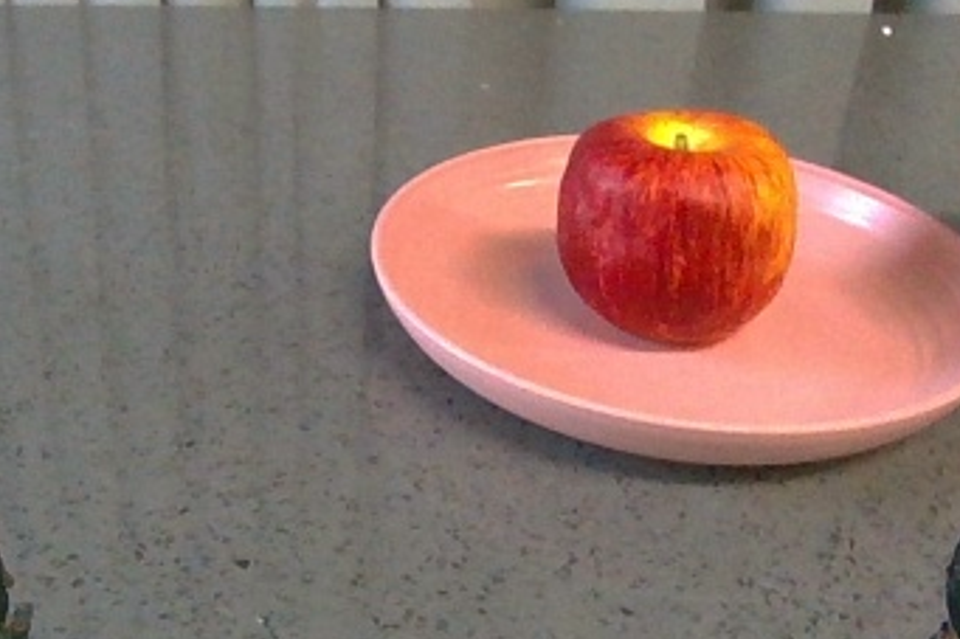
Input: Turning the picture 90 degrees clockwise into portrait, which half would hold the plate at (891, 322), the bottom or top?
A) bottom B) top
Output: A
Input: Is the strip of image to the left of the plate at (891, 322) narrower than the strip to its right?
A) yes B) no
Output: B
